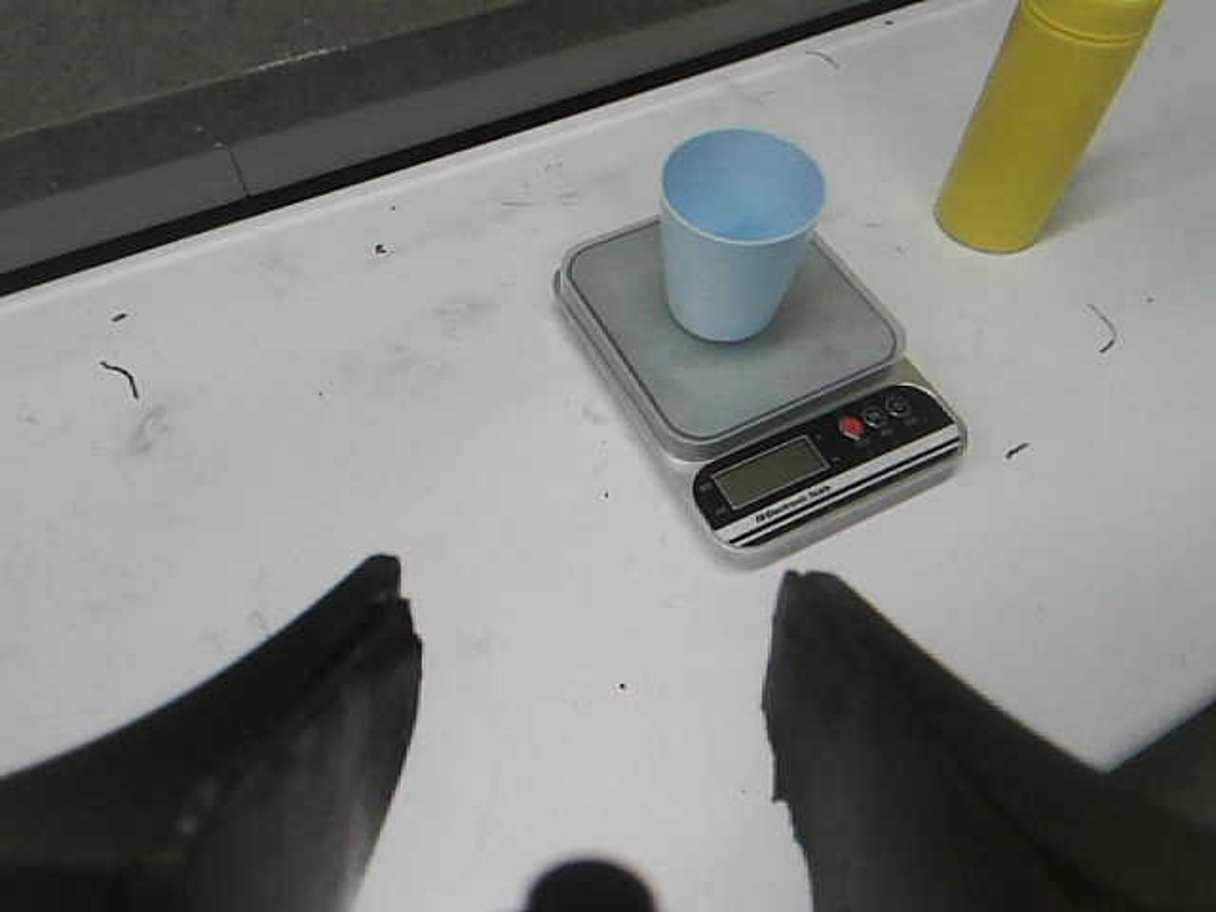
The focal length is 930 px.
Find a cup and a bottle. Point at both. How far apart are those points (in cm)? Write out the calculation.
Cup: pixel (745, 194), depth ≈ 46.0 cm
Bottle: pixel (1066, 56), depth ≈ 45.6 cm
Offset in the image plane ≈ 16.8 cm
Depth offset = 46.0 - 45.6 = 0.4 cm
Straight-line distance = sqrt(offset in the image plane^2 + depth offset^2) = sqrt(16.8^2 + 0.4^2) = 16.8 cm
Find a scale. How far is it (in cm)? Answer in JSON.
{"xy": [791, 432], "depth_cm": 45.8}
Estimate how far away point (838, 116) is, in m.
0.640
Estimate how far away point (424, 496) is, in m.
0.459
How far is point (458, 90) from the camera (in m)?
0.582
